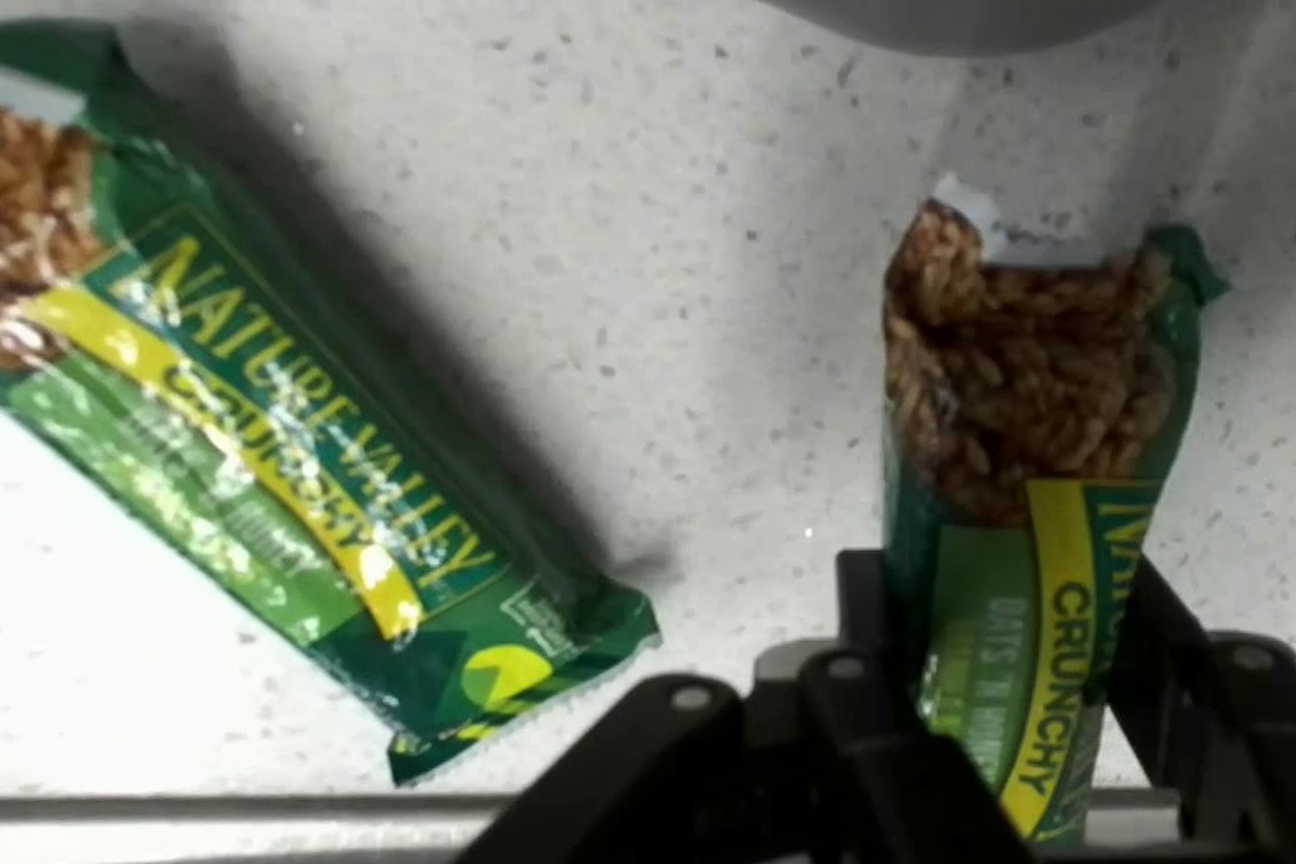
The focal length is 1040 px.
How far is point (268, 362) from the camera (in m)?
0.139
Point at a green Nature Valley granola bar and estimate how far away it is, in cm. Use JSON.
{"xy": [95, 269], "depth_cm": 12.8}
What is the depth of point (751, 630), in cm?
20.8
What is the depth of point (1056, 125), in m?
0.170
